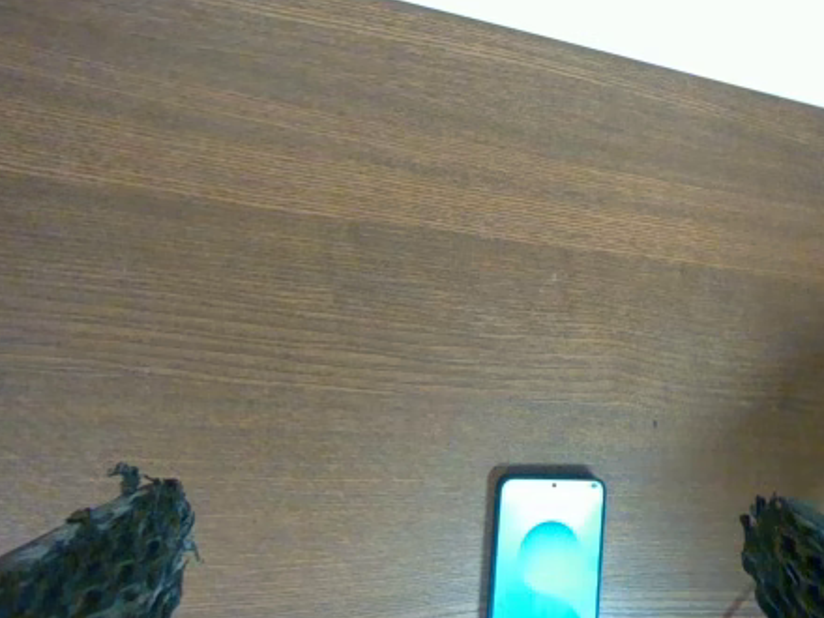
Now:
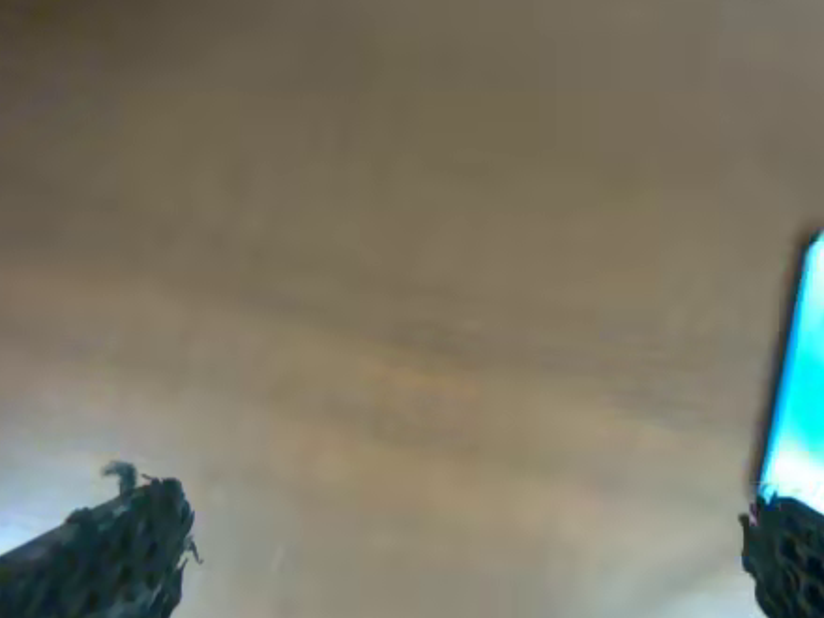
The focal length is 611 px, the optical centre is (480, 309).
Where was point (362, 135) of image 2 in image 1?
[24, 452]
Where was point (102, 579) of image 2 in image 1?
on the gripper
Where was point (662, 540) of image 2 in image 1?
out of view
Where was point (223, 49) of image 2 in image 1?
out of view
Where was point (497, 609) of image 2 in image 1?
out of view
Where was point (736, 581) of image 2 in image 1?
out of view
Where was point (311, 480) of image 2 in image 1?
out of view
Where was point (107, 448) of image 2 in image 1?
out of view
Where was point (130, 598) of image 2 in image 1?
on the gripper
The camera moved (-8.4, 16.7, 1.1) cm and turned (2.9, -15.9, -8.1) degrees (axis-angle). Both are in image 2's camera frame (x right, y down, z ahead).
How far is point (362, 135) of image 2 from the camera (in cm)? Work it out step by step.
In image 1: (24, 452)
Lens distortion: small
With the camera's turn undone = (24, 452) rotated by (-2.9, 15.9, 8.1) degrees = (230, 415)
Parallax in y = 415 - 135 = 280 px
Pixels from centre = 415 - 309 = 106 px
Depth = (focal length * move down - pixels from centre * move ahead) / parallax = (611 * 16.7 - 106 * 1.1) / 280 = (10203.7 - 116.6) / 280 = 10087.1 / 280 = 36.0 cm
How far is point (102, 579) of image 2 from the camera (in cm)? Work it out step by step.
In image 1: it moves with the camera, so can't triangulate
Estimated depth: about 7.6 cm
